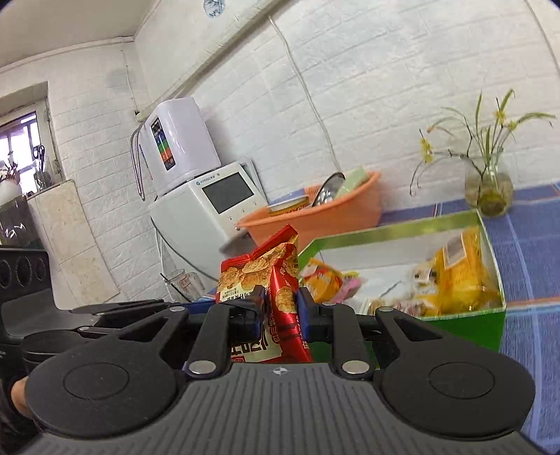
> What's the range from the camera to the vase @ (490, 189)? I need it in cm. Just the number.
35.8
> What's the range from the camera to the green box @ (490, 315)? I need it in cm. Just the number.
13.5
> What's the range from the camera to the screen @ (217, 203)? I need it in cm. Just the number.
75.0
